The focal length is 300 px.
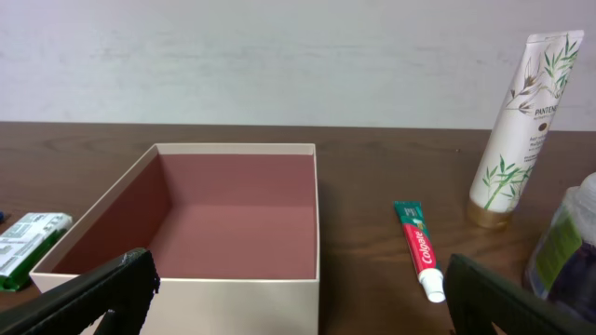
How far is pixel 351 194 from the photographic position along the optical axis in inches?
16.50

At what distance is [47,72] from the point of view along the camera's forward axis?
0.60 metres

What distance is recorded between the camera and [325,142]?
1.820 ft

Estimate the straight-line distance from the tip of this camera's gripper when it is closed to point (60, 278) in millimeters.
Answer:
197

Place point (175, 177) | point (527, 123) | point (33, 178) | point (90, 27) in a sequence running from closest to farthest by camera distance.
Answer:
point (527, 123)
point (175, 177)
point (33, 178)
point (90, 27)

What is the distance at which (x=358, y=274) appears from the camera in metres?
0.30

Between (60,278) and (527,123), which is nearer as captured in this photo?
(60,278)

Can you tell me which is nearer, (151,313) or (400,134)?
(151,313)

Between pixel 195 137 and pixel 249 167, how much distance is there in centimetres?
26.5

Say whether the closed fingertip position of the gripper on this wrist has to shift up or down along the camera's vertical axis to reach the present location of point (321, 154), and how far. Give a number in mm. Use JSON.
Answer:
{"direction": "up", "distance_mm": 54}

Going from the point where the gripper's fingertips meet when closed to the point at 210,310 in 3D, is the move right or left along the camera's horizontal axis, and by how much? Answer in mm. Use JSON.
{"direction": "left", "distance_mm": 60}

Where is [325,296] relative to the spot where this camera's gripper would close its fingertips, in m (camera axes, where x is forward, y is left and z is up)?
(0.185, -0.028, -0.086)

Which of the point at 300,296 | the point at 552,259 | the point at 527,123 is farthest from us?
the point at 527,123

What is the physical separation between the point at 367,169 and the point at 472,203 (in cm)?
15.7

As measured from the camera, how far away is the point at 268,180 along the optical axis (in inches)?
14.46

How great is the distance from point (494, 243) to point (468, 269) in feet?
1.03

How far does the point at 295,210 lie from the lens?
386 millimetres

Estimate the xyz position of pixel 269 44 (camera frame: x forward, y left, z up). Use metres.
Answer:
(0.533, 0.045, 0.216)

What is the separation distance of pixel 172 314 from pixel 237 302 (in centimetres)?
5.3

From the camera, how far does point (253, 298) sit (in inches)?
7.97

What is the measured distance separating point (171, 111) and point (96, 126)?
169 mm

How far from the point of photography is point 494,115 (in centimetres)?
56.8

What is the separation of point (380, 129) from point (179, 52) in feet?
1.35

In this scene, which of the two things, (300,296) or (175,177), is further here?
(175,177)

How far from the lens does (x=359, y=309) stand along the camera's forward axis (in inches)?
10.53

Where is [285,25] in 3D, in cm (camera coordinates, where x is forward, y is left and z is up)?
(51.5, 1.7, 24.1)

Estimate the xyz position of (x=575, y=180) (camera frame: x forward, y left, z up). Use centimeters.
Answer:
(44.0, -41.1, -2.2)
